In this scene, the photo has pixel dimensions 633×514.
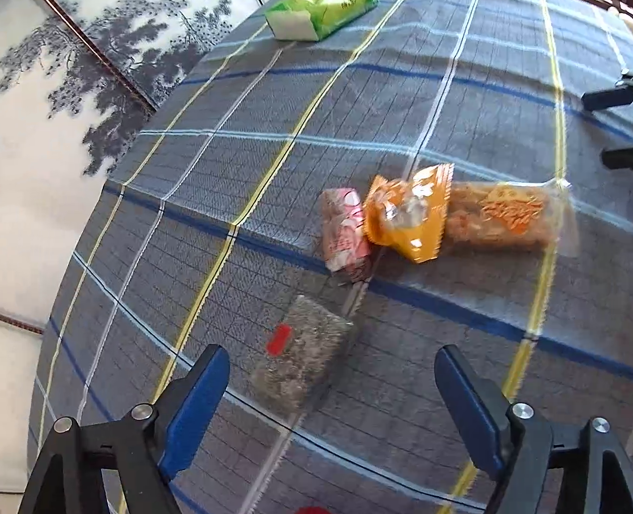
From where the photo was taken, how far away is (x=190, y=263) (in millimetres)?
244

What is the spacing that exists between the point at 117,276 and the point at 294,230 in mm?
209

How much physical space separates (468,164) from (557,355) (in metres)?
0.14

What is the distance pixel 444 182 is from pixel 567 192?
0.338 feet

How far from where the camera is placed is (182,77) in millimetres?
542

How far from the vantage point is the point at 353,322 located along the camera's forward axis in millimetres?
180

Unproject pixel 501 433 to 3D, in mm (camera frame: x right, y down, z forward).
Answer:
(46, 44, 57)

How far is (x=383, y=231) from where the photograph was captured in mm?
162

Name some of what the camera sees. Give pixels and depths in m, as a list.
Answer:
- orange packet [409,214]: 0.154 m
- pink packet [344,237]: 0.169 m
- red label [279,340]: 0.164 m

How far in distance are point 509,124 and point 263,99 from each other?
24.5 centimetres

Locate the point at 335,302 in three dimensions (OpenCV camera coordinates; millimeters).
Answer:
(12, 28, 189)

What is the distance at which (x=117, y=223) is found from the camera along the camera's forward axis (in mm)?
314

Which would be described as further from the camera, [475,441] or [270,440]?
[270,440]

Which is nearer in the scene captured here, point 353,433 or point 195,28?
point 353,433

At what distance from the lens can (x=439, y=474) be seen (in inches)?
5.06

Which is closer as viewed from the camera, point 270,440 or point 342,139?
point 270,440

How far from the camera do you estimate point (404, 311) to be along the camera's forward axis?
17.2cm

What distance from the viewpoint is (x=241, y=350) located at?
0.648ft
